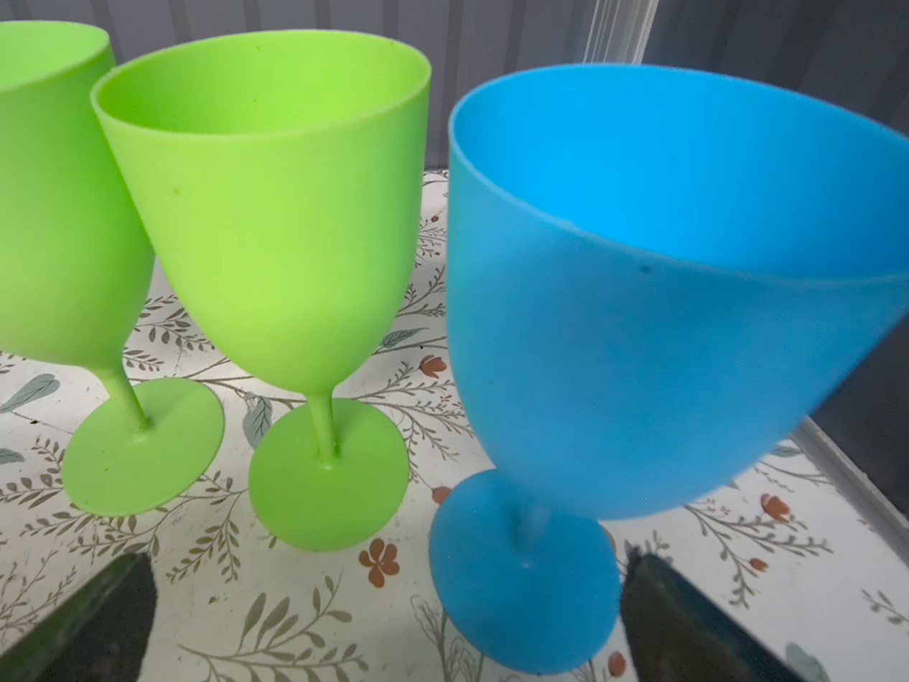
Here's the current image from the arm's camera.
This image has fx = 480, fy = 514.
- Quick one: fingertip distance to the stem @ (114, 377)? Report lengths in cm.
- Approximately 16.3 centimetres
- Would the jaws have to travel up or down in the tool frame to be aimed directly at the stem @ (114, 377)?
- Down
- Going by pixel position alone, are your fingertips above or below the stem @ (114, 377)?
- Below
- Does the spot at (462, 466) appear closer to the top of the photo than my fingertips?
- Yes
